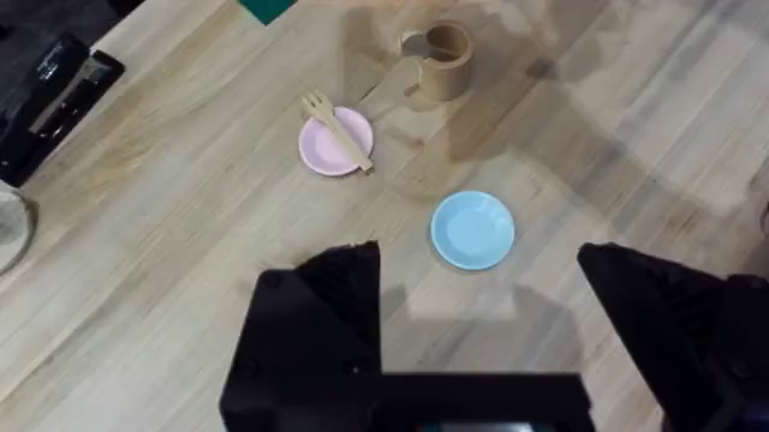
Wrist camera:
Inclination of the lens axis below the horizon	72°
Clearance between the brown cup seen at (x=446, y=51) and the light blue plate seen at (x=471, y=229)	11 cm
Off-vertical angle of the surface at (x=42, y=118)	2°
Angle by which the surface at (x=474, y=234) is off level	1°
